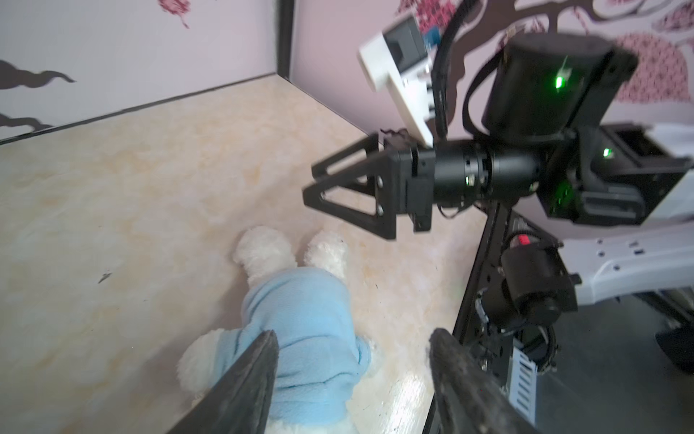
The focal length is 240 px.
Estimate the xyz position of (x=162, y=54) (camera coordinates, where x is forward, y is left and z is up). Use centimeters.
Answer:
(51.9, 40.5, 30.4)

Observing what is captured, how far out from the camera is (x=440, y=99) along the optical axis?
7.59 inches

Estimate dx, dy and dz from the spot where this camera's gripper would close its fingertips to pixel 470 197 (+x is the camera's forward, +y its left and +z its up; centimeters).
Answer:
(11.7, -10.4, 5.8)

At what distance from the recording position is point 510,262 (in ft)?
1.14

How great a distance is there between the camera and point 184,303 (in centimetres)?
30.6

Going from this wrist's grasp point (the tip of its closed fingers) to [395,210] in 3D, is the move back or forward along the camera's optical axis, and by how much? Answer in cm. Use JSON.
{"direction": "forward", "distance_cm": 9.0}

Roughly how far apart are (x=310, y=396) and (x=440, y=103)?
245 millimetres

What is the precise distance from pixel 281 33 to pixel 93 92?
18.88 inches

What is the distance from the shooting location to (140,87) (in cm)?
51.1

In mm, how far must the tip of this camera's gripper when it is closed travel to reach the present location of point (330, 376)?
147

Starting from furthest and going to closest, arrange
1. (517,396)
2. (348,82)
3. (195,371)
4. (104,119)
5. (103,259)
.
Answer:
1. (348,82)
2. (104,119)
3. (517,396)
4. (103,259)
5. (195,371)

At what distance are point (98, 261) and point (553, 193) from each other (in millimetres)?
510

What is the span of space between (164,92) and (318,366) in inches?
25.13

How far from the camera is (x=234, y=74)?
2.191 ft

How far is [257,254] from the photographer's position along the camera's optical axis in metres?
0.33

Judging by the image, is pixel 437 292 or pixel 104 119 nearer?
pixel 437 292

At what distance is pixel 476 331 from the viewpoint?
15.03 inches

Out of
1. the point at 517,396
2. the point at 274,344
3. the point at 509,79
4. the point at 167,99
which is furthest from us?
the point at 167,99

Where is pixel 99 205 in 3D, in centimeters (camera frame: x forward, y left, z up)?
(35.3, 36.6, 0.0)

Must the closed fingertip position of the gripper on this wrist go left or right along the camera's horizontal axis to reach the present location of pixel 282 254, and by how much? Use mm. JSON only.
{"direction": "left", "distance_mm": 94}

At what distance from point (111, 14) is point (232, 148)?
288 mm

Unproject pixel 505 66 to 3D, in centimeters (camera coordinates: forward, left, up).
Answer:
(17.2, -10.9, 9.3)

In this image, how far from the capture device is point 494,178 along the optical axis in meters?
0.20

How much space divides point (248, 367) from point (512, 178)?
223 mm

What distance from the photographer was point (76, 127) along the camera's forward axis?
42.5cm

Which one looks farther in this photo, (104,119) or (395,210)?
(104,119)

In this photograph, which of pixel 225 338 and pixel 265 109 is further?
pixel 265 109
